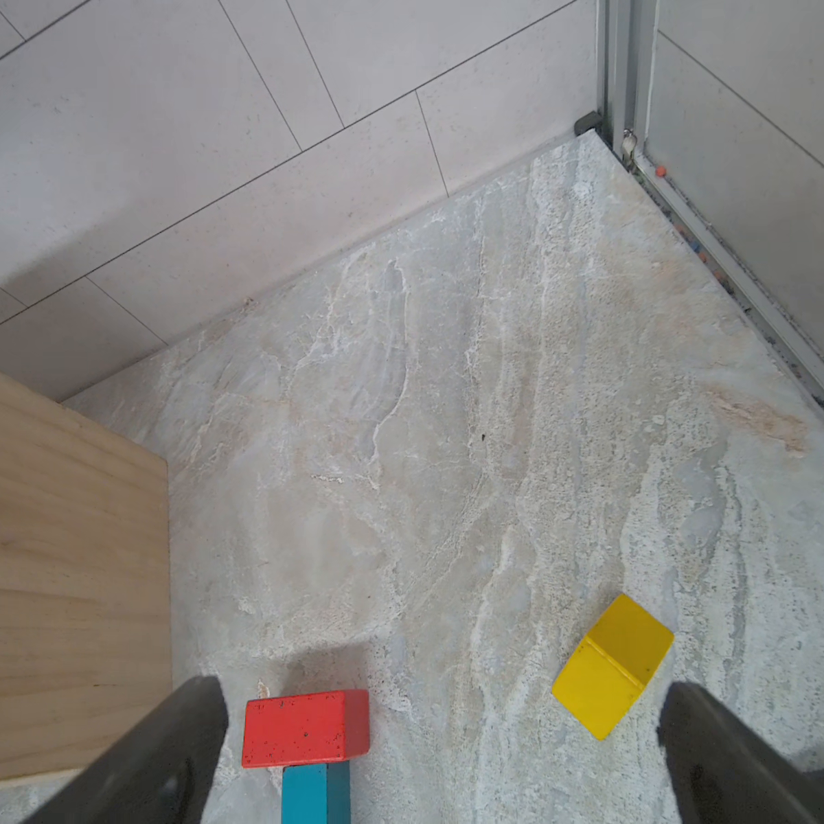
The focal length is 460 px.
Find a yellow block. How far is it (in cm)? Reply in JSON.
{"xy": [608, 671], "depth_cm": 20.4}
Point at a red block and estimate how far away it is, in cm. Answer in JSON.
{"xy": [297, 728], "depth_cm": 23.5}
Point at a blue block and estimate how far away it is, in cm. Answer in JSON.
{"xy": [316, 785], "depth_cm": 22.5}
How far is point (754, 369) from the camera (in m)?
0.27
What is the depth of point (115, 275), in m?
0.40
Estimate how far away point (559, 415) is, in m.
0.29
